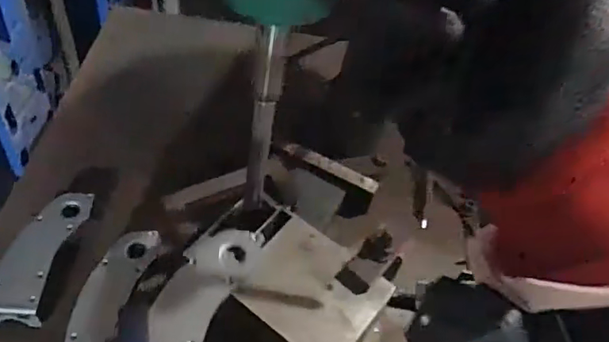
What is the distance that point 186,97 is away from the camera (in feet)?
3.005

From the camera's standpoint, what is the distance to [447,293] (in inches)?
8.21

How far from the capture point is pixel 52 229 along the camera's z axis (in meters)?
0.648

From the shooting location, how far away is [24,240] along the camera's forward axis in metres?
0.627

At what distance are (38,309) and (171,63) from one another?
19.23 inches

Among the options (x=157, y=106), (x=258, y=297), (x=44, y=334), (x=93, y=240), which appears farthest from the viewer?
(x=157, y=106)

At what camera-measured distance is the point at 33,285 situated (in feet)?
1.960

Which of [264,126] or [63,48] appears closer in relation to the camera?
[264,126]

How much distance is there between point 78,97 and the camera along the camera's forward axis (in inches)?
33.01

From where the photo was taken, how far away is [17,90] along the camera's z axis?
0.907 meters

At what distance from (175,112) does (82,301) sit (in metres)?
0.389

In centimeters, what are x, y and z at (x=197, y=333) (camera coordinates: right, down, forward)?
(-9.6, 14.6, 49.0)

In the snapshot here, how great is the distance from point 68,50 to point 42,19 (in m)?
0.067

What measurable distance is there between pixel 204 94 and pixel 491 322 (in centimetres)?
78.0

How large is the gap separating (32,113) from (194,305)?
0.652m

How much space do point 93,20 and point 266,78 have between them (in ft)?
2.881

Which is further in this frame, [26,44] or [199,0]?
[199,0]

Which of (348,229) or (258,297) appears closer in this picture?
(258,297)

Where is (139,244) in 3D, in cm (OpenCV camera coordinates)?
(-20.0, 8.9, 65.5)

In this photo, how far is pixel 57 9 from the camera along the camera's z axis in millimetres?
906

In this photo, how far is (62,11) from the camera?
2.989 ft

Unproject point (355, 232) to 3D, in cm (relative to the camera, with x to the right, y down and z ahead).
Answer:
(6.0, 7.5, 67.8)

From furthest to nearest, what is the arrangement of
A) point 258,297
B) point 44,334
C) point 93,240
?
point 93,240, point 44,334, point 258,297
